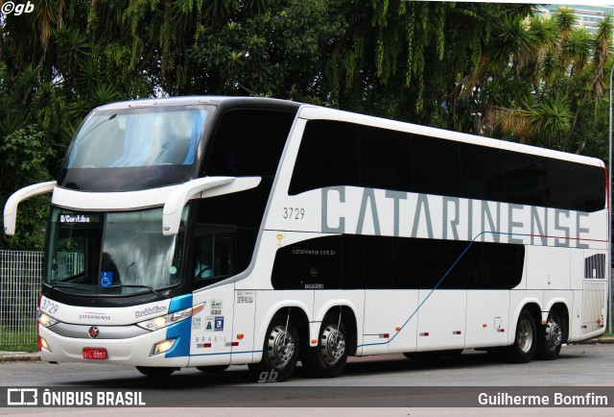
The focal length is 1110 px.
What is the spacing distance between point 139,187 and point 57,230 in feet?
5.06

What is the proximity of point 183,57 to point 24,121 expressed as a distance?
4.49 m

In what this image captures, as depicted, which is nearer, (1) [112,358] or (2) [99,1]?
(1) [112,358]

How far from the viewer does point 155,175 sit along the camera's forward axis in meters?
15.3

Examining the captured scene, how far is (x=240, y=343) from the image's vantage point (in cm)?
1591

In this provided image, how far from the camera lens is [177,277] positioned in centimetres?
1498

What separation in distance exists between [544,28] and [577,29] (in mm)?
9113

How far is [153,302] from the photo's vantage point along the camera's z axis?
583 inches

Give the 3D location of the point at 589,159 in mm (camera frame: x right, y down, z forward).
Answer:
(6492, -1113, 25453)

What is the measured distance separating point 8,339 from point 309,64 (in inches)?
437

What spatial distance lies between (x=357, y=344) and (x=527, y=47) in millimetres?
18208

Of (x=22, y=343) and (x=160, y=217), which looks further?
(x=22, y=343)

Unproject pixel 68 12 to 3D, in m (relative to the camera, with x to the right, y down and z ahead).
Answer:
(-6.08, -4.98, 28.25)

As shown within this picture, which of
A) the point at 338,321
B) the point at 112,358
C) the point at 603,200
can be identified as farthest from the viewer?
the point at 603,200

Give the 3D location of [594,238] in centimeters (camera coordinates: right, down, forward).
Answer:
(658, 69, 2536)

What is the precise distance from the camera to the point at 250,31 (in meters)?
27.8

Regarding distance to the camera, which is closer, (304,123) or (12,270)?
(304,123)

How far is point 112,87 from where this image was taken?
2762 centimetres

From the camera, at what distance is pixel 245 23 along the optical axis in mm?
28781

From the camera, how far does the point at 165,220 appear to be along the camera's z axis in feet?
46.6

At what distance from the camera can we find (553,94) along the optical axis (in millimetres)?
48500

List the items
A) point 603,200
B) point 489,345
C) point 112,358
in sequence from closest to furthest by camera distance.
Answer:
1. point 112,358
2. point 489,345
3. point 603,200

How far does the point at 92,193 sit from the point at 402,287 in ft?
20.1
